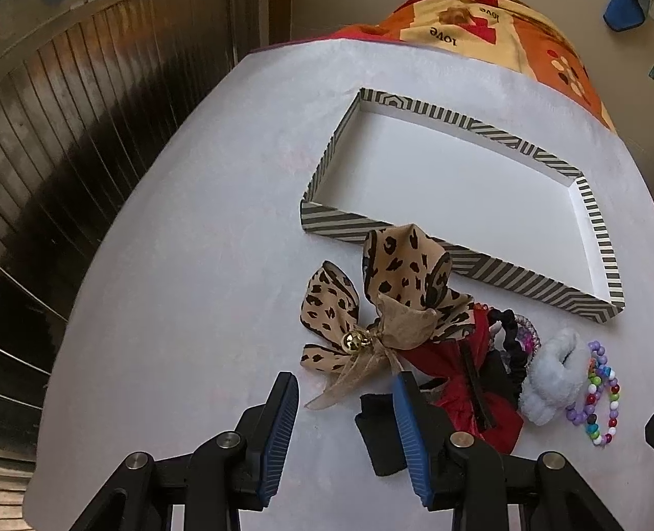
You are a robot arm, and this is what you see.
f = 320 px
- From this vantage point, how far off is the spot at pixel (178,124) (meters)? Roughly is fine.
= 0.48
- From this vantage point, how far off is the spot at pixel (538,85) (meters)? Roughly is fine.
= 0.40
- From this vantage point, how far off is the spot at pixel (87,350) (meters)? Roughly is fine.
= 0.20
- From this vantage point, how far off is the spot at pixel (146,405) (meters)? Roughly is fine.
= 0.18
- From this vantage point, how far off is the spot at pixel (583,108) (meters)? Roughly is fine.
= 0.40
